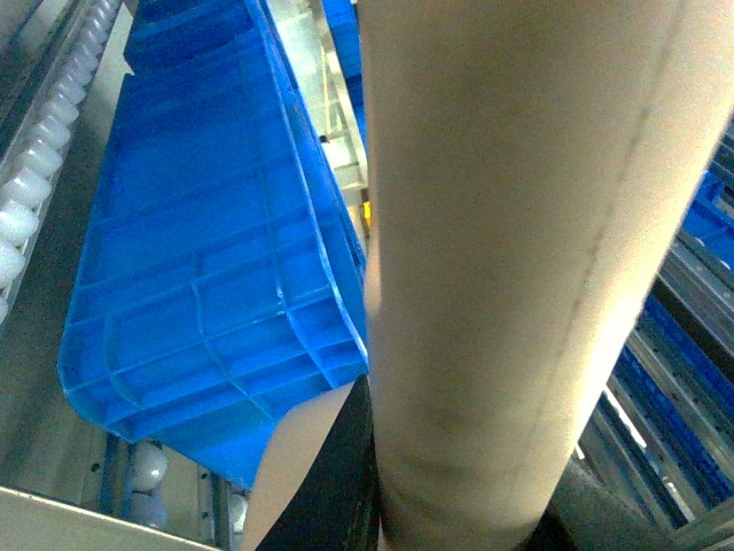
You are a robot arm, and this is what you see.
1. How far is the blue bin @ 218,264 to the spot at 437,484 (metres)? Just the number.
0.253
2. Can you tell how far the spot at 123,277 is from the camera (metres)? Just the number.
0.286
3. Tell me the distance from the viewpoint to the blue bin @ 218,264. (in metres) Just the number.
0.287
